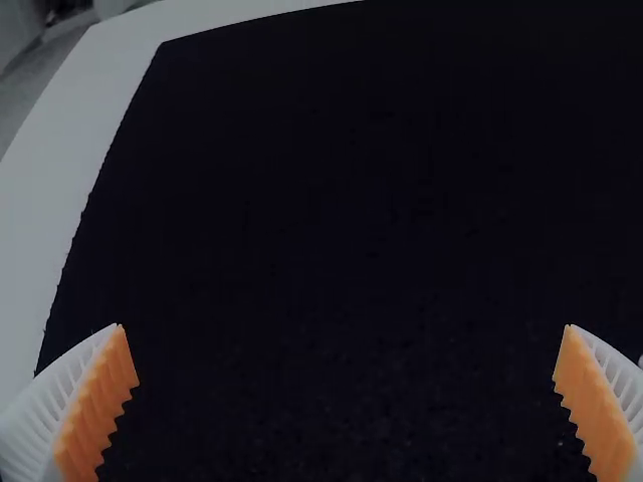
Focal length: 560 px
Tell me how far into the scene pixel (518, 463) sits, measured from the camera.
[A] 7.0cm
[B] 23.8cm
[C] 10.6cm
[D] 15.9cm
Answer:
B
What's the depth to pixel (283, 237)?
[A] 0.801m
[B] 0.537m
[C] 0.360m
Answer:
C
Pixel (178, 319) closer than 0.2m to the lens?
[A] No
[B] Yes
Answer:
A
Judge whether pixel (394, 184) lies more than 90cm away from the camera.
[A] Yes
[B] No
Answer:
B
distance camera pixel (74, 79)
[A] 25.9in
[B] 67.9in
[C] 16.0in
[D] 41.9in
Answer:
A
